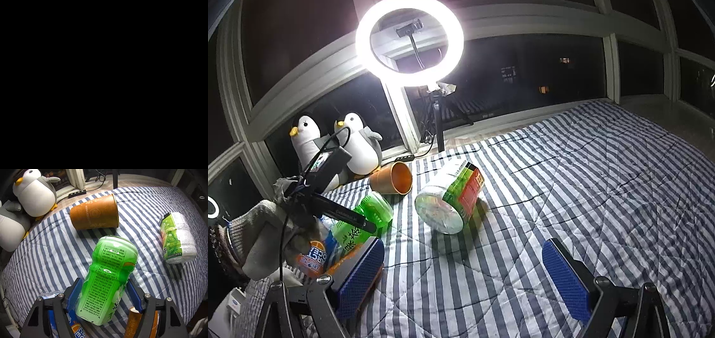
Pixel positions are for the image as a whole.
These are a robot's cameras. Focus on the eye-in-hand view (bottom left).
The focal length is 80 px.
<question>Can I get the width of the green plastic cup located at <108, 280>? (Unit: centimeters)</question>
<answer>Maybe 5.7 cm.</answer>
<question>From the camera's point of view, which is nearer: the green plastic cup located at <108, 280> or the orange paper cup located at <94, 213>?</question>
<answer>The green plastic cup.</answer>
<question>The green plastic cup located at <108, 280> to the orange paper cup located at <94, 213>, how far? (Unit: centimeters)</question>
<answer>About 10.6 cm apart.</answer>
